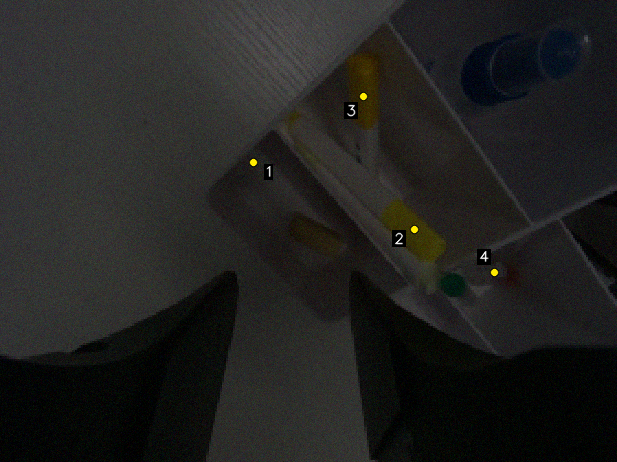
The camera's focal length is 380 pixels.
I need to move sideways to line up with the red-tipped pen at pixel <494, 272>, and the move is 13.3cm to the right.
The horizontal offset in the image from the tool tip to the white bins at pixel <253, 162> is 2.9cm to the left.
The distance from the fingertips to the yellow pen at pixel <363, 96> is 8.0cm.
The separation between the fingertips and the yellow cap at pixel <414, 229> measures 5.6cm.
